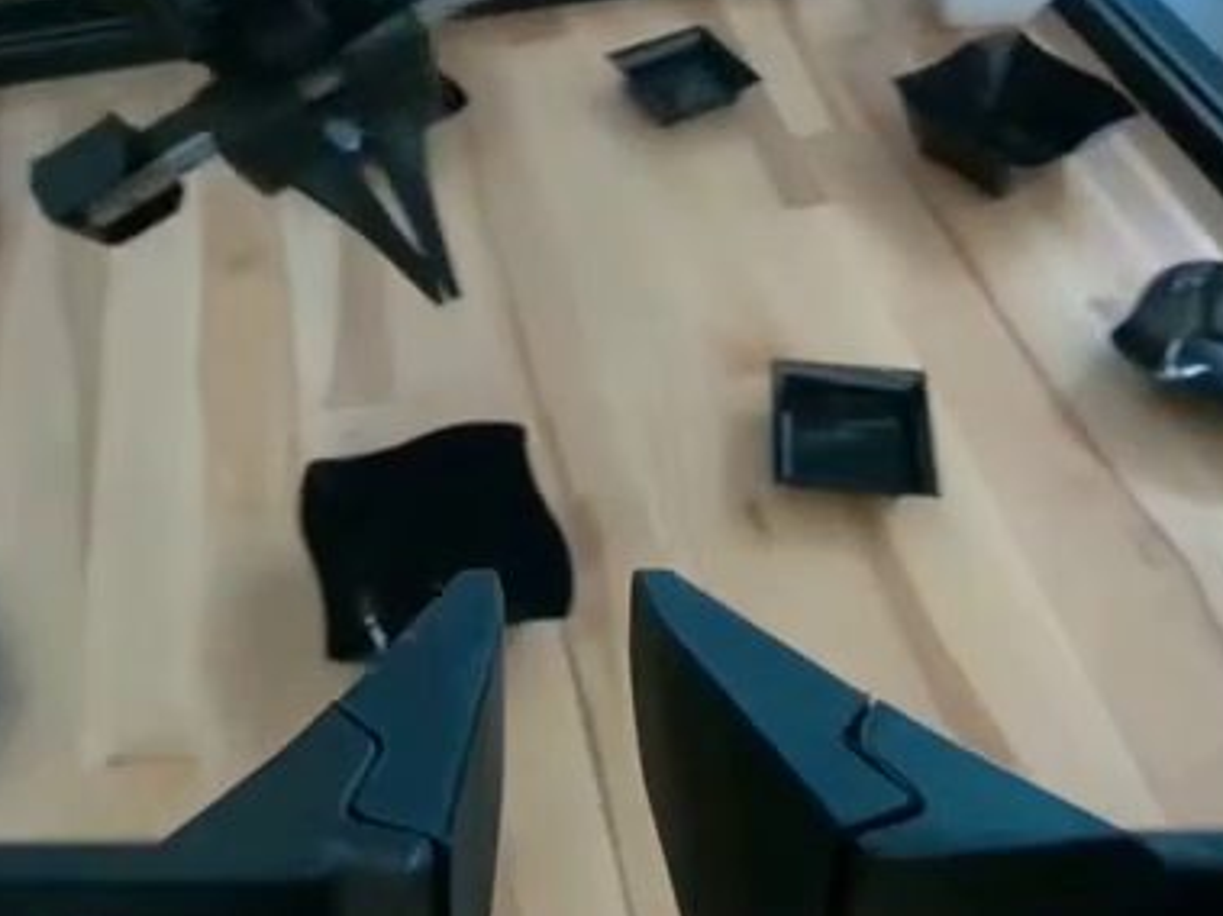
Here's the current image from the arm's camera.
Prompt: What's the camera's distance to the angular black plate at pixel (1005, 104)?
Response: 20 inches or so.

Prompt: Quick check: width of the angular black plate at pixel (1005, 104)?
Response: 3 inches, roughly.

